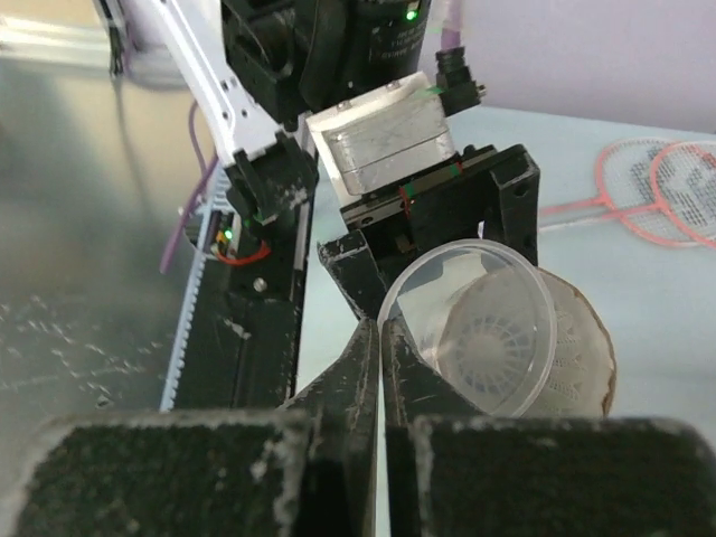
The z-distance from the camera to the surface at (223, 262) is 0.59 m.
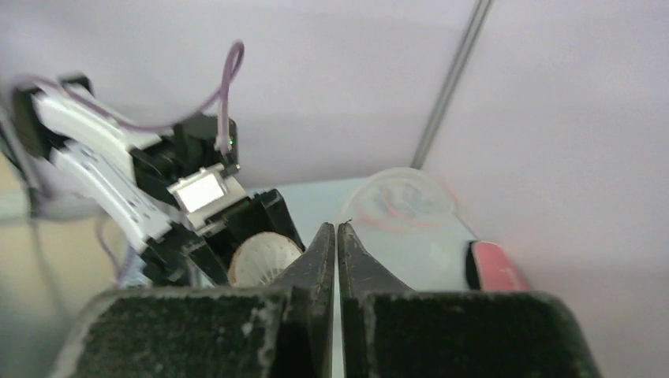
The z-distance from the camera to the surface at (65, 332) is 0.55 m.
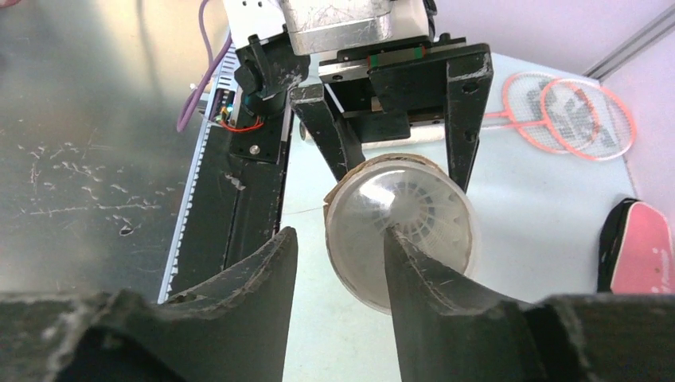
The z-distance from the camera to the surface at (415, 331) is 0.09 m.
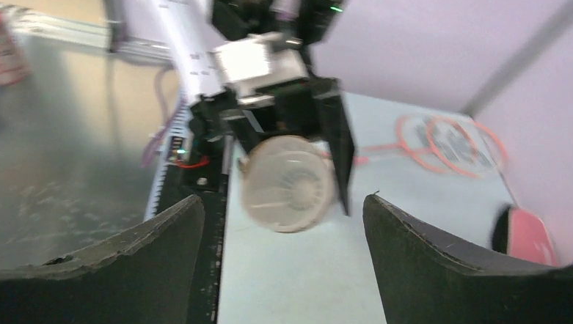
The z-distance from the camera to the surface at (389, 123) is 0.83 m.
